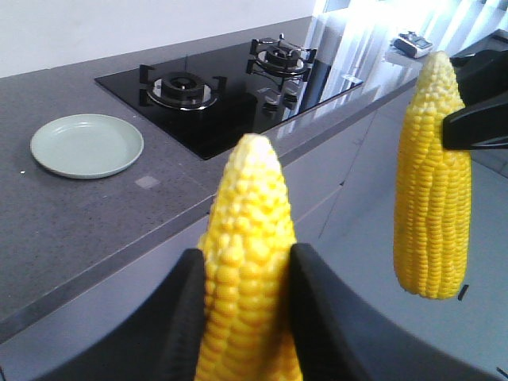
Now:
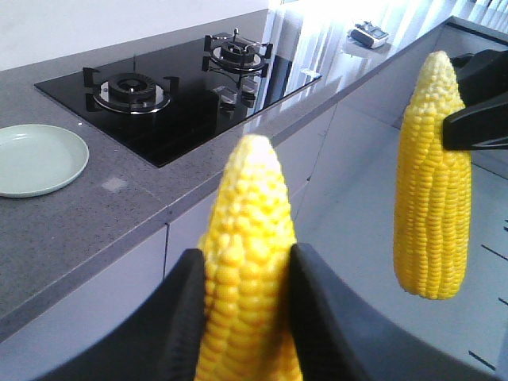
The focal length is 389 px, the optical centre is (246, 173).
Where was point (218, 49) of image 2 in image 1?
[263, 53]
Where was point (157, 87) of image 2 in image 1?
[205, 86]
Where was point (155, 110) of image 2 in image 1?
[202, 107]
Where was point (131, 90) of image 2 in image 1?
[182, 87]
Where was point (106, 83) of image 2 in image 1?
[160, 80]
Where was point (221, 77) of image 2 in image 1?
[264, 80]
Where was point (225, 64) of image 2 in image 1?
[269, 67]
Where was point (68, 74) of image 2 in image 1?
[125, 70]
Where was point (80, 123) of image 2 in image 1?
[135, 116]
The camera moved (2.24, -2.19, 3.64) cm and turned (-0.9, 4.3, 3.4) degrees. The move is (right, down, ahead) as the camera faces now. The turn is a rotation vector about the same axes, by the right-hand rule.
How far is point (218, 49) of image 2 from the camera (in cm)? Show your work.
Match in image 1: (263, 53)
Lens distortion: small
With the camera's turn undone = (263, 53) rotated by (0.9, -4.3, -3.4) degrees = (226, 46)
Parallax in x = 226 − 218 = 8 px, too small to triangulate
Depth by eye ≈ 123.4 cm
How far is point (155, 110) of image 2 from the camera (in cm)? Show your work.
Match in image 1: (202, 107)
Lens distortion: small
With the camera's turn undone = (202, 107) rotated by (0.9, -4.3, -3.4) degrees = (168, 104)
Parallax in x = 168 − 155 = 13 px
Pixels from centre = 168 − 246 = -78 px
Depth = (focal length × move right − pixels from centre × move ahead) ÷ parallax = (389 × 2.24 − (-78) × 3.64) ÷ 13 = (871.36 − (-283.92)) ÷ 13 = 1155.28 ÷ 13 = 88.9 cm
